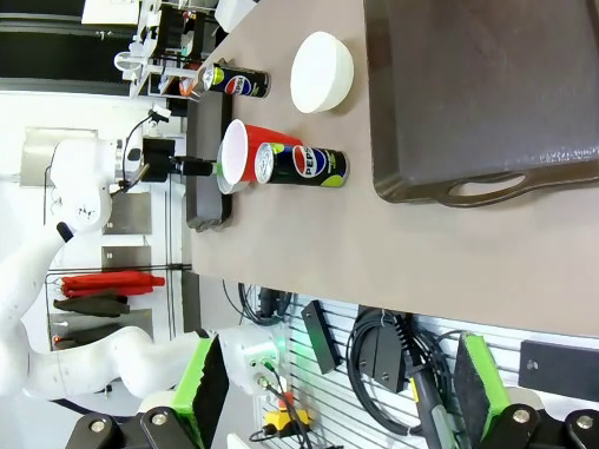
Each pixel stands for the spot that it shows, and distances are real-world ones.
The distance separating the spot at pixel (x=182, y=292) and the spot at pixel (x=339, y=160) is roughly 385.4 centimeters.
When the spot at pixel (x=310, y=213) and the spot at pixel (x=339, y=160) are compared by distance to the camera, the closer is the spot at pixel (x=339, y=160).
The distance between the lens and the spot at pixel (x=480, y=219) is 38.5 centimeters.
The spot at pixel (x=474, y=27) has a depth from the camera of 37.2 centimeters.
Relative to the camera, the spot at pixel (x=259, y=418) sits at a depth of 116.9 centimeters.
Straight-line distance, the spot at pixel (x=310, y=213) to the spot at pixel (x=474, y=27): 36.7 centimeters.
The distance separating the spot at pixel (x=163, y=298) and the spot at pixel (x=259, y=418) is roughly 314.3 centimeters.
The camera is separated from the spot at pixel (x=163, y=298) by 405.8 centimeters.
